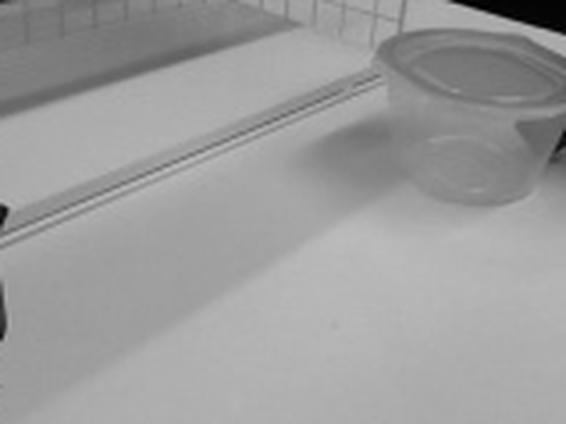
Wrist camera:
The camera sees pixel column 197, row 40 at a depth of 51 cm.
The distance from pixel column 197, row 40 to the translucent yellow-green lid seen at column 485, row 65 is 19 cm.
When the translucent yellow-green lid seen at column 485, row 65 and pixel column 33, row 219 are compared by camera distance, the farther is the translucent yellow-green lid seen at column 485, row 65.
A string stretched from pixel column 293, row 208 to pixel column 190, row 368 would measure 12 cm.
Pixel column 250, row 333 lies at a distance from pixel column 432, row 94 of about 14 cm.
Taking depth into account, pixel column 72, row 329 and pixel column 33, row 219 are 7 cm apart.
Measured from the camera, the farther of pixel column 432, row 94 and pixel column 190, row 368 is pixel column 432, row 94.
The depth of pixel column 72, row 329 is 29 cm.
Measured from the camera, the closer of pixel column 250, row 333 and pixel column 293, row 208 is pixel column 250, row 333.
